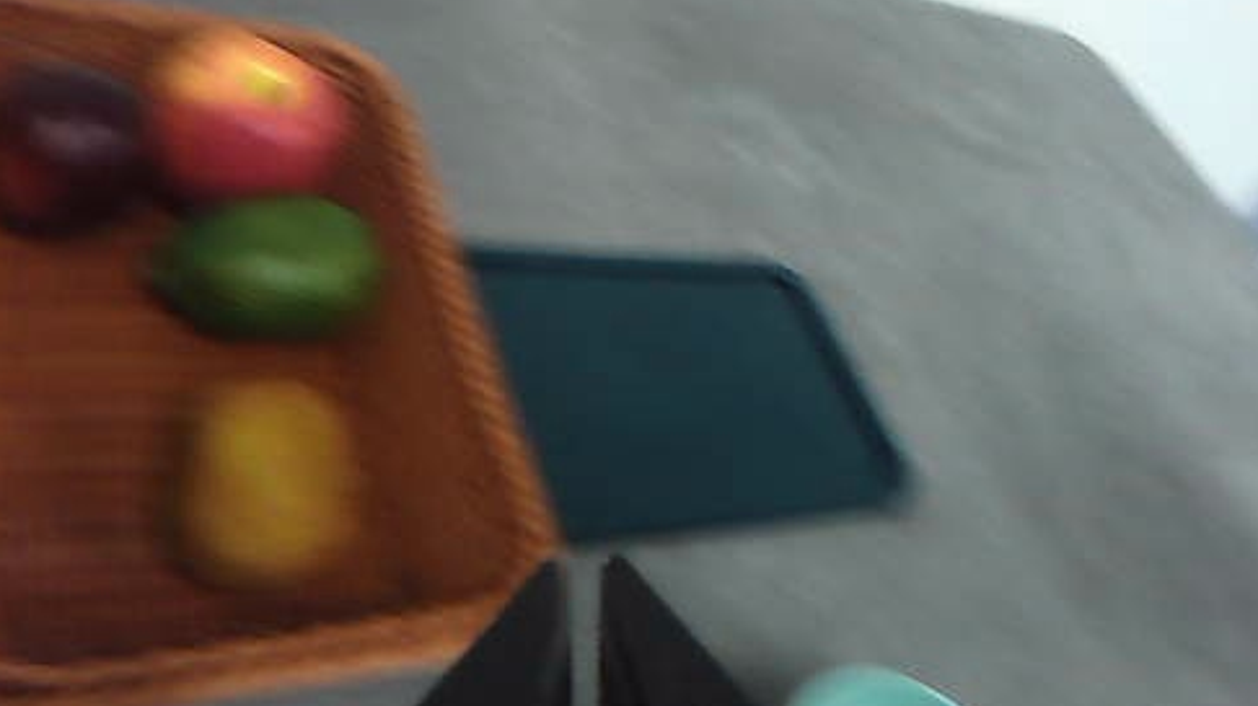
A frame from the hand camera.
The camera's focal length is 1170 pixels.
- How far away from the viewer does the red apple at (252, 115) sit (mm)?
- I'd estimate 445 mm.
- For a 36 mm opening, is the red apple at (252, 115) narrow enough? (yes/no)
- No
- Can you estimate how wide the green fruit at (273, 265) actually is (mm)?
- Just about 51 mm.
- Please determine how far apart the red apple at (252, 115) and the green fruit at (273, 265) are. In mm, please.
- I get 61 mm.
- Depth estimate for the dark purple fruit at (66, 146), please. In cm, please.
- The dark purple fruit at (66, 146) sits about 41.3 cm away.
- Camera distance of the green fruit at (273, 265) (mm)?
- 428 mm, roughly.
